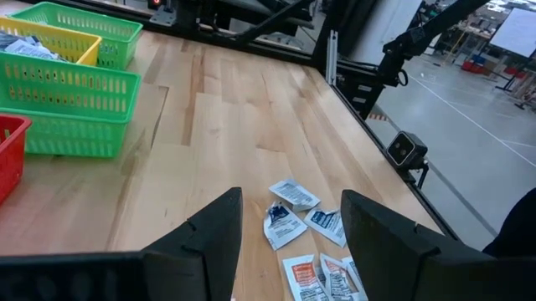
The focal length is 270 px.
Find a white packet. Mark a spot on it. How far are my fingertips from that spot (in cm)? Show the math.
Where the fingertips would meet: at (295, 200), depth ~ 11.0 cm
White packet: at (286, 226), depth ~ 28.0 cm
Forward = object depth - fingertip depth = 28.0 - 11.0 = 17.0 cm
Right of the fingertips ~ 0.6 cm
Down from the fingertips ~ 5.7 cm
Total distance = sqrt(forward**2 + right**2 + down**2) = sqrt(17.0**2 + 0.6**2 + 5.7**2) = 17.9 cm
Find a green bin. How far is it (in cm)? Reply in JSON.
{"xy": [120, 32], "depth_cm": 47.6}
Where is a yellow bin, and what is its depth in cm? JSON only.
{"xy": [73, 44], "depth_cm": 38.5}
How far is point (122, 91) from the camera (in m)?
0.334
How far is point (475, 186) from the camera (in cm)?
189.1
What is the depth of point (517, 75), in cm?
305.8
